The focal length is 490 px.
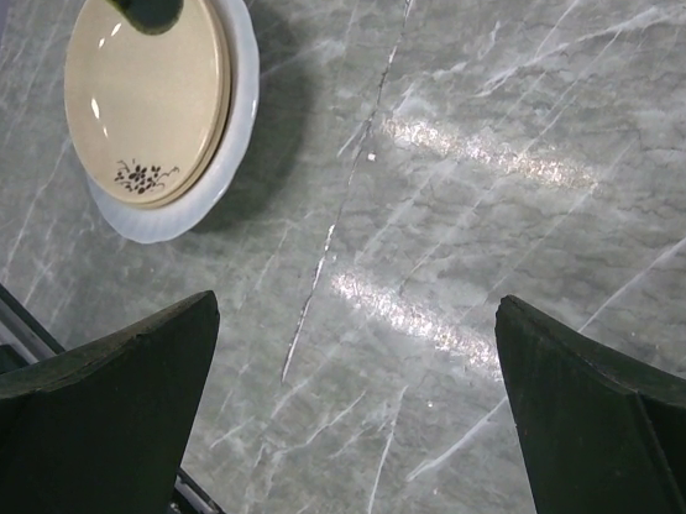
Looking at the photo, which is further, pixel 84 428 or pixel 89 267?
pixel 89 267

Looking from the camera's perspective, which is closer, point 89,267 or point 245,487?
point 245,487

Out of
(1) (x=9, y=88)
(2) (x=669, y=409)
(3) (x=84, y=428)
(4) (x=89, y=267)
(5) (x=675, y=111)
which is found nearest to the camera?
(2) (x=669, y=409)

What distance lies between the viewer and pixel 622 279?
0.199 metres

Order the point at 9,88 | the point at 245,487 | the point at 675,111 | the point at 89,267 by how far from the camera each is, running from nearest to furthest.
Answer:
the point at 675,111, the point at 245,487, the point at 89,267, the point at 9,88

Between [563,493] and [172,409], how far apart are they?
8.9 cm

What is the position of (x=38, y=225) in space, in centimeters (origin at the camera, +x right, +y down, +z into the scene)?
(-29.9, -3.1, 49.1)

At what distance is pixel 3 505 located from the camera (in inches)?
2.76

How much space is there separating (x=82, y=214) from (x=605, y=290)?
0.425 meters

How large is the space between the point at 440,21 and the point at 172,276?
0.256 meters

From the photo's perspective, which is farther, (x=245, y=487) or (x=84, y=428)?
(x=245, y=487)

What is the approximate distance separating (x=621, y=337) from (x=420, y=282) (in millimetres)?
96

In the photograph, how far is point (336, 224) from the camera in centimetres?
28.4

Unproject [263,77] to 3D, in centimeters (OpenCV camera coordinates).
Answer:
(-5.2, -11.8, 31.9)

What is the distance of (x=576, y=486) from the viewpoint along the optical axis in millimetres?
89

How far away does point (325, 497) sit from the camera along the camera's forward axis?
0.939 ft

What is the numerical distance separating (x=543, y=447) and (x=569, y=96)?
0.546ft

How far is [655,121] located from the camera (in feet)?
0.629

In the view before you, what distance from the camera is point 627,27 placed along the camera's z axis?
19.8cm

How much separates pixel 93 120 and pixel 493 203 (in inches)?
11.34

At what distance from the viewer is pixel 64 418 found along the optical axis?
0.080 m

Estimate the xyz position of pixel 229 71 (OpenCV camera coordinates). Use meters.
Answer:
(-0.066, -0.109, 0.284)

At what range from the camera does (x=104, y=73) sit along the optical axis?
13.65 inches
